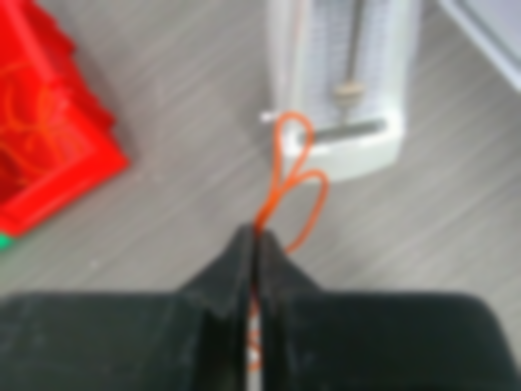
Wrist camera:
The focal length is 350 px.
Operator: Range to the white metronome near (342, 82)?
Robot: Estimated at 0.169 m.
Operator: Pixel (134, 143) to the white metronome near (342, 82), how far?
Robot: About 0.217 m, straight-line.
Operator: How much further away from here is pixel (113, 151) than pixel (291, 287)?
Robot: Close to 0.194 m.
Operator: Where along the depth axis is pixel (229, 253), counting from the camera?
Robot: The depth is 0.111 m.
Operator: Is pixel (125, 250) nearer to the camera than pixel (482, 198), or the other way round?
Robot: Closer: pixel (482, 198)
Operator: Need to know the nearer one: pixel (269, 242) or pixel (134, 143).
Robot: Closer: pixel (269, 242)
